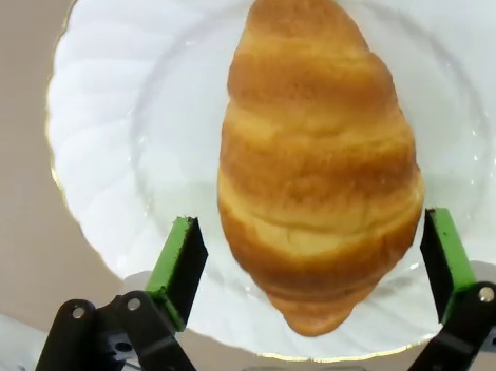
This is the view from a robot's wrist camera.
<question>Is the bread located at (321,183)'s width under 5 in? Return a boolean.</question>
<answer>true</answer>
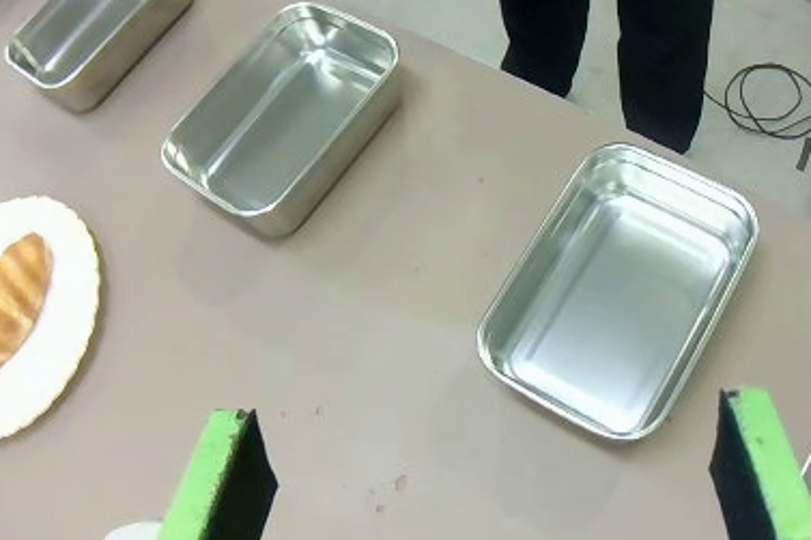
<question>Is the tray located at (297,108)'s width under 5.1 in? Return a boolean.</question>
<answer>false</answer>
